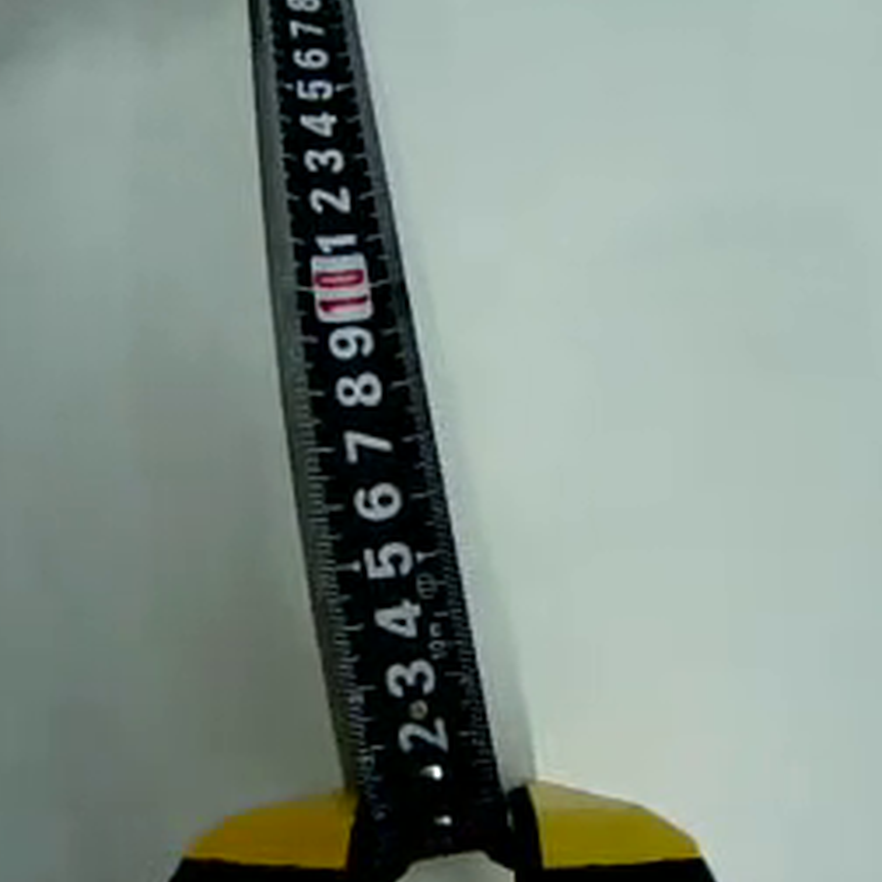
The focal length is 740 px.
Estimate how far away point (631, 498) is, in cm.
13.8
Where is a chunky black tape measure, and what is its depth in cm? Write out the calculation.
Position in the image: (365, 460)
Opposite edges: (286, 393), (420, 371)
Apparent size = √((420 − 286)² + (393 − 371)²) = 136 px
Real size ≈ 2.2 cm
Depth = focal length × real size / apparent size = 740 × 2.2 / 136 = 12.0 cm
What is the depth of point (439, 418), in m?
0.141
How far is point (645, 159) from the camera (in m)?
0.155
